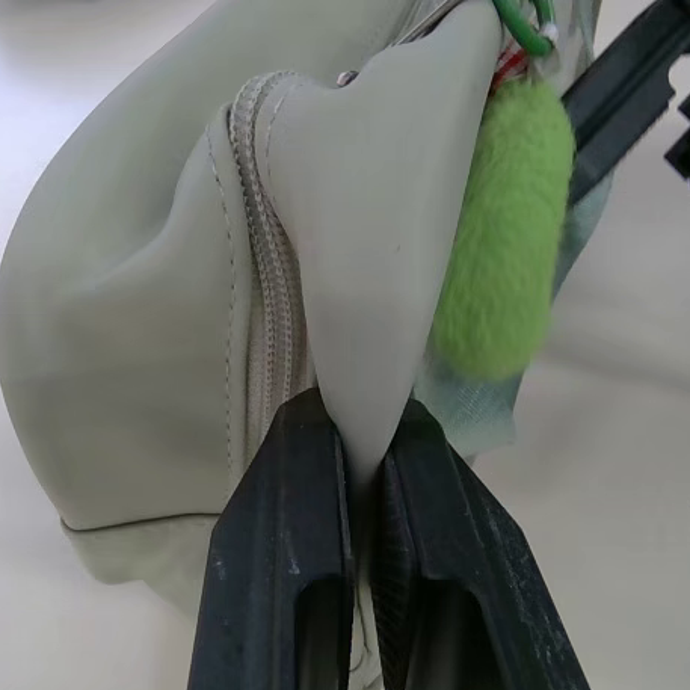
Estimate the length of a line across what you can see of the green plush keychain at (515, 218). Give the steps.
True size ~ 5.0 cm
Endpoints: (477, 379), (547, 86)
Size in the image = sqrt((547 - 477)**2 + (379 - 86)**2) = 301 px
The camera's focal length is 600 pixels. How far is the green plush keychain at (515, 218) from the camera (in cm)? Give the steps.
Depth = focal length * true size / size in the image = 600 * 5.0 / 301 = 10.0 cm
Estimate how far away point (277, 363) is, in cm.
9.7
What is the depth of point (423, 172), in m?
0.07
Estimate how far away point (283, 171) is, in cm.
8.2
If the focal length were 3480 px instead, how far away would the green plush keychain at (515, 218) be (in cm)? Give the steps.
Depth = focal length * true size / size in the image = 3480 * 5.0 / 301 = 57.8 cm
